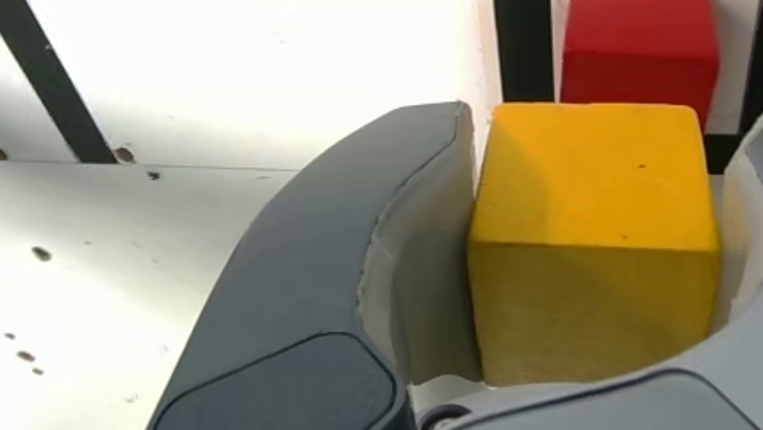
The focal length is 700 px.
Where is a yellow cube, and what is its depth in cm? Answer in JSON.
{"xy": [594, 239], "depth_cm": 10.3}
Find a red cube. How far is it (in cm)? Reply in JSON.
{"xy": [642, 43], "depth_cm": 17.9}
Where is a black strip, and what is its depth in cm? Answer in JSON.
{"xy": [79, 129], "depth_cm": 28.7}
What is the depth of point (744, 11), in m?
0.206
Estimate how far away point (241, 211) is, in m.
0.302
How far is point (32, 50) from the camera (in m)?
0.264
